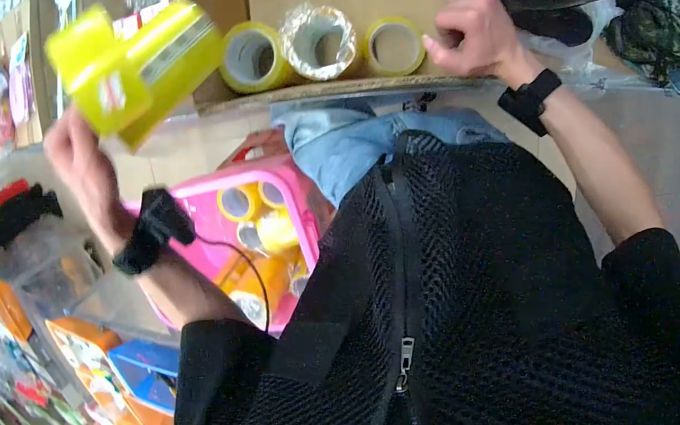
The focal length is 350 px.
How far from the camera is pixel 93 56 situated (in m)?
0.17

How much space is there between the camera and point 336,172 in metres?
0.56

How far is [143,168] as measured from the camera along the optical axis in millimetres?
1542

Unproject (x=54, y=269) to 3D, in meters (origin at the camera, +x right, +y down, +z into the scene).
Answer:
(-1.685, 0.413, 1.553)

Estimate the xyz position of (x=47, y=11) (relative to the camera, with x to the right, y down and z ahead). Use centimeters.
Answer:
(-68.3, -44.5, 49.0)

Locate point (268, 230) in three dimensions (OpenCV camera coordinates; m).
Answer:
(-0.165, 0.044, 0.806)

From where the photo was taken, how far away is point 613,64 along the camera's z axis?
16.87 inches

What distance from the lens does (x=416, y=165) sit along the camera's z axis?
0.32m

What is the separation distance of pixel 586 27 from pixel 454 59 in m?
0.36

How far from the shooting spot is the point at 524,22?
1.343 ft

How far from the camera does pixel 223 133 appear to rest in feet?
4.42

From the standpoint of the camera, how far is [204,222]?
101.3 cm

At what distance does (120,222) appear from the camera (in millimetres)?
262
